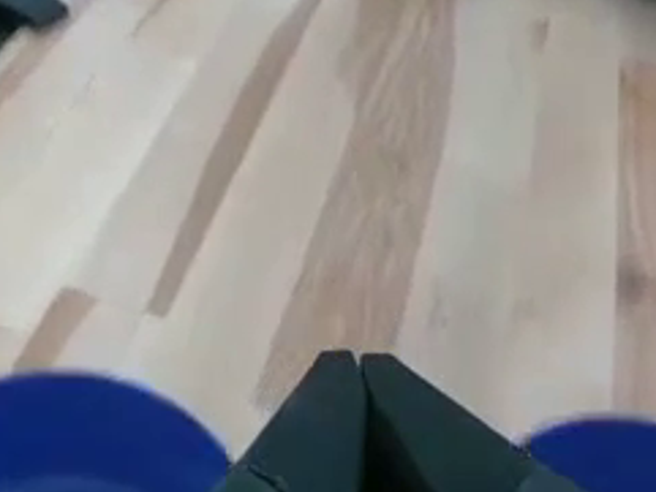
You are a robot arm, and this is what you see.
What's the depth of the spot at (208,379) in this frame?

333 mm.

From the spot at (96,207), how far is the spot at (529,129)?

229 mm.

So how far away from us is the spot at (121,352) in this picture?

335 mm.

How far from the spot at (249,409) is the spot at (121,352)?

54 mm.

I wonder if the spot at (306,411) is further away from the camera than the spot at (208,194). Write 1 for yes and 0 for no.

0

